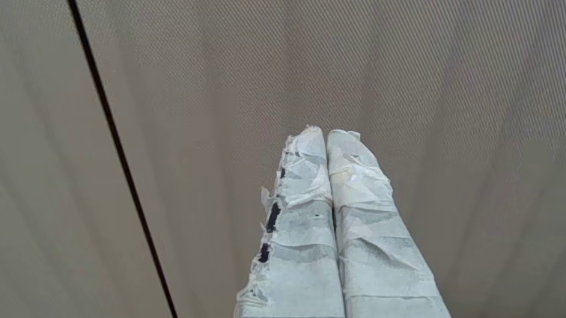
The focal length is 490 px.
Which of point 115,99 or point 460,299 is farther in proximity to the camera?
point 460,299

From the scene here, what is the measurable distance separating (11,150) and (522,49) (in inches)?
12.48

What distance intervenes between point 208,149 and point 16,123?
0.391 ft

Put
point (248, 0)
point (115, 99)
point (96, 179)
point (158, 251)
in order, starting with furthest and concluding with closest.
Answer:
point (158, 251) > point (96, 179) > point (115, 99) > point (248, 0)

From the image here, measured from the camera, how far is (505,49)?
0.886 feet

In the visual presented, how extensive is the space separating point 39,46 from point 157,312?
26.9 centimetres

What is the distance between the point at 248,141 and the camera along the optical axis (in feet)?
1.024

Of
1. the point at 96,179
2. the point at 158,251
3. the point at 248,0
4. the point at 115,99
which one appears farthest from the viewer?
the point at 158,251

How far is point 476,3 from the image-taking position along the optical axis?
9.98 inches

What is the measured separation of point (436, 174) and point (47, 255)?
306 millimetres

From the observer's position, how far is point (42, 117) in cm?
30.0

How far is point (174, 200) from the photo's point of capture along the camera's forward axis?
347 millimetres

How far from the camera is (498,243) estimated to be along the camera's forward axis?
1.249 ft

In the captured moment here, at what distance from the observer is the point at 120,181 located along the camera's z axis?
13.17 inches

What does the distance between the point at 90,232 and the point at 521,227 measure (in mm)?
328

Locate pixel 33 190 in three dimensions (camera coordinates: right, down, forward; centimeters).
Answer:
(-17.5, 2.2, 34.0)

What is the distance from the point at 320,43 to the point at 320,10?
1.9 cm

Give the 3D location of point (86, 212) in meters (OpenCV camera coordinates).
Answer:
(-0.144, 0.040, 0.355)

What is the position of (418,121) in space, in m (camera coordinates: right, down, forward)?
(0.084, -0.023, 0.302)

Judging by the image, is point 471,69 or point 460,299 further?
point 460,299

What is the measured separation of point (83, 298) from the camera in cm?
42.8

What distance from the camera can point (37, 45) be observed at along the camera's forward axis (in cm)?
26.8
